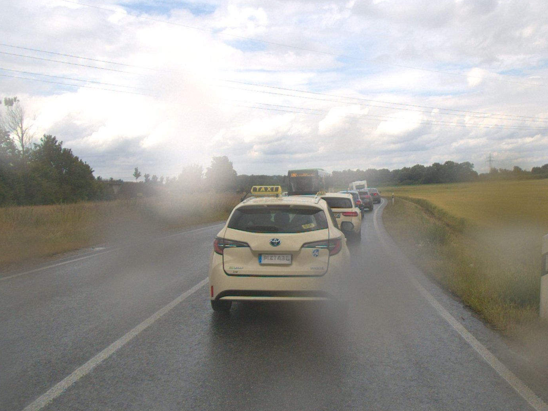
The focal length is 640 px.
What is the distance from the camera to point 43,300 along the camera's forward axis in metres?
9.23

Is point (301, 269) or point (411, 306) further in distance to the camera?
point (411, 306)

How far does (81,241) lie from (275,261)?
595 inches

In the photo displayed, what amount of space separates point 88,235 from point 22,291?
12.6 m

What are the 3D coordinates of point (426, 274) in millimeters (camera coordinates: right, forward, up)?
(2880, 11878, -1233)

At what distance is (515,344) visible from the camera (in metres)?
6.50

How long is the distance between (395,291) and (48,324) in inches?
198

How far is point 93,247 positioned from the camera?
18.2 m

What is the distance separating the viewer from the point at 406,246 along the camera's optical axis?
1701 centimetres

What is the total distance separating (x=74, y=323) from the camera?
7.66m

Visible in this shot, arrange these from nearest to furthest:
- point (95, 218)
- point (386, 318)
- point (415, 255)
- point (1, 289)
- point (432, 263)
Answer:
point (386, 318), point (1, 289), point (432, 263), point (415, 255), point (95, 218)

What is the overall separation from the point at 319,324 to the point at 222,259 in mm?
1324

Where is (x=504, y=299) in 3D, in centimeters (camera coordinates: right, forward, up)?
(302, 821, -118)

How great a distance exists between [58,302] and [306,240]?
4.00 meters

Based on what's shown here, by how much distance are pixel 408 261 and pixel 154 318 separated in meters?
7.61

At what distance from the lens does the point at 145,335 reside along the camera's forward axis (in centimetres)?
719

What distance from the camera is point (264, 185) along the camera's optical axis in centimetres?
857

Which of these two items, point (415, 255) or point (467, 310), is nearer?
point (467, 310)

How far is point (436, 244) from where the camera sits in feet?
55.5

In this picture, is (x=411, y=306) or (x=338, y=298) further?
(x=411, y=306)

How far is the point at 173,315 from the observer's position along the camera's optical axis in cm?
808

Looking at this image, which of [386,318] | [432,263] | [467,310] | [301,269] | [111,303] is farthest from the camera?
[432,263]

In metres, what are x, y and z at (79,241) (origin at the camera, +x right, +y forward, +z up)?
(-6.14, 20.59, -1.07)
